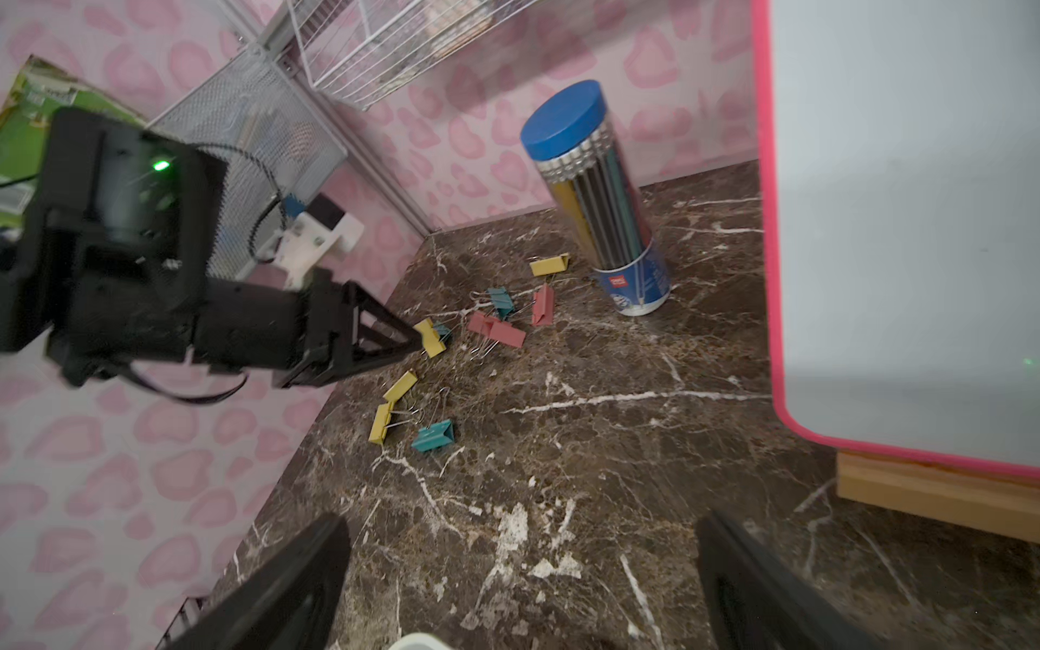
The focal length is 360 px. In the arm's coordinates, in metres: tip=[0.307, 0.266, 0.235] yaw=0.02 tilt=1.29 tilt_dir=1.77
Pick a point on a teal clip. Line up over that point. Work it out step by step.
Teal clip: pixel (439, 434)
Spot straight below the gripper: (706, 638)
Error right in the picture ≈ -0.232 m
Error up in the picture ≈ 0.187 m
Picture right, in the arm's axes = (cos(yaw), sin(yaw)) = (cos(0.02), sin(0.02)) = (1.000, 0.020)
Picture up, in the arm's axes = (-sin(yaw), cos(yaw)) = (-0.020, 1.000)
Move = error right · picture right + error up · picture up = -0.232 · (1.000, 0.020) + 0.187 · (-0.020, 1.000) = (-0.236, 0.182) m
Goal = tip + move = (0.307, 0.266) + (-0.236, 0.182) = (0.071, 0.448) m
Length of the move = √((-0.236)² + 0.182²) = 0.298 m
Lined up to begin with (within 0.02 m)? 0.298 ≥ 0.02, so no
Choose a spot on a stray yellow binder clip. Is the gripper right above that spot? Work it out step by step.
Stray yellow binder clip: pixel (377, 436)
Spot straight below the gripper: (706, 638)
Error right in the picture ≈ -0.345 m
Error up in the picture ≈ 0.215 m
Picture right, in the arm's axes = (cos(yaw), sin(yaw)) = (cos(0.02), sin(0.02)) = (1.000, 0.020)
Picture up, in the arm's axes = (-sin(yaw), cos(yaw)) = (-0.020, 1.000)
Move = error right · picture right + error up · picture up = -0.345 · (1.000, 0.020) + 0.215 · (-0.020, 1.000) = (-0.349, 0.208) m
Goal = tip + move = (0.307, 0.266) + (-0.349, 0.208) = (-0.042, 0.474) m
Length of the move = √((-0.349)² + 0.208²) = 0.406 m
Lined up (within 0.02 m)? 0.406 ≥ 0.02, so no
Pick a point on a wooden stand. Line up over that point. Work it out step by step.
Wooden stand: pixel (940, 483)
Spot straight below the gripper: (706, 638)
Error right in the picture ≈ 0.132 m
Error up in the picture ≈ 0.040 m
Picture right, in the arm's axes = (cos(yaw), sin(yaw)) = (cos(0.02), sin(0.02)) = (1.000, 0.020)
Picture up, in the arm's axes = (-sin(yaw), cos(yaw)) = (-0.020, 1.000)
Move = error right · picture right + error up · picture up = 0.132 · (1.000, 0.020) + 0.040 · (-0.020, 1.000) = (0.131, 0.043) m
Goal = tip + move = (0.307, 0.266) + (0.131, 0.043) = (0.438, 0.309) m
Length of the move = √(0.131² + 0.043²) = 0.138 m
Lined up to begin with (within 0.02 m)? 0.138 ≥ 0.02, so no
